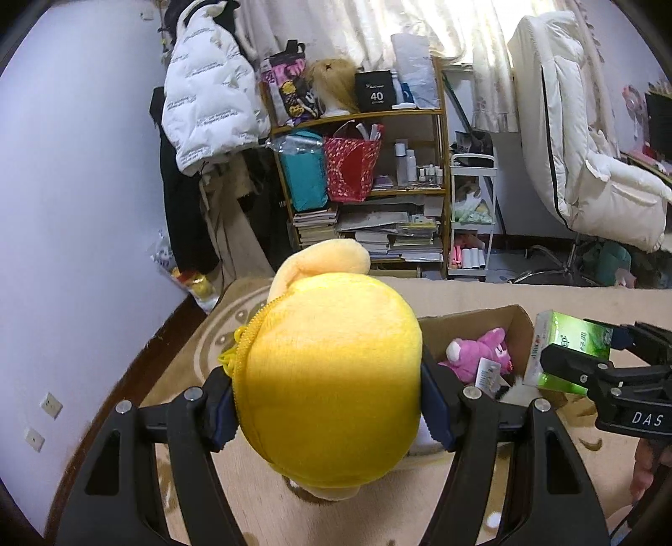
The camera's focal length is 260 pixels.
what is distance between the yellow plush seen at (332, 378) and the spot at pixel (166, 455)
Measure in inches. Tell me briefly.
Best guess: 15.4 inches.

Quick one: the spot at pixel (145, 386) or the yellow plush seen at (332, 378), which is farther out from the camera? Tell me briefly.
The spot at pixel (145, 386) is the farther one.

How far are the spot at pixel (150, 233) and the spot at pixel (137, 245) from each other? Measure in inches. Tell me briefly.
Just about 3.6 inches.

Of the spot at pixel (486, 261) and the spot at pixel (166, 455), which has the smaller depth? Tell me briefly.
Going with the spot at pixel (166, 455).

